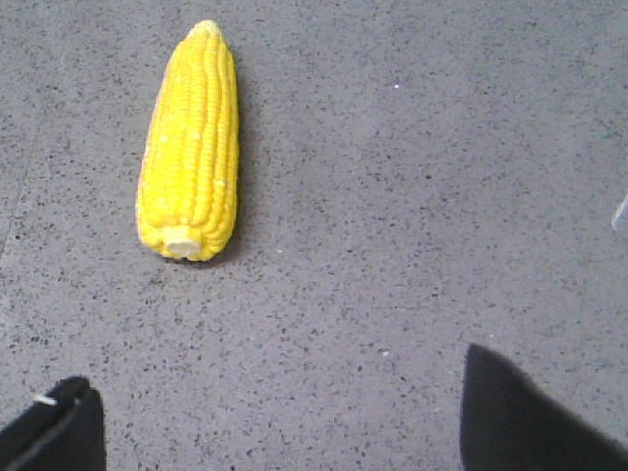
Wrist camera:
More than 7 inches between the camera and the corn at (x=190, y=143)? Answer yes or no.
Yes
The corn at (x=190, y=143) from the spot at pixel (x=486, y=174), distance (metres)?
0.175 metres
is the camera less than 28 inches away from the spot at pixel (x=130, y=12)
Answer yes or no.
Yes
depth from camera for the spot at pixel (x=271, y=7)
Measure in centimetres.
47.7 centimetres
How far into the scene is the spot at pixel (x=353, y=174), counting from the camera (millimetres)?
379 millimetres
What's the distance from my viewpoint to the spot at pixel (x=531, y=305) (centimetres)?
33.0 centimetres
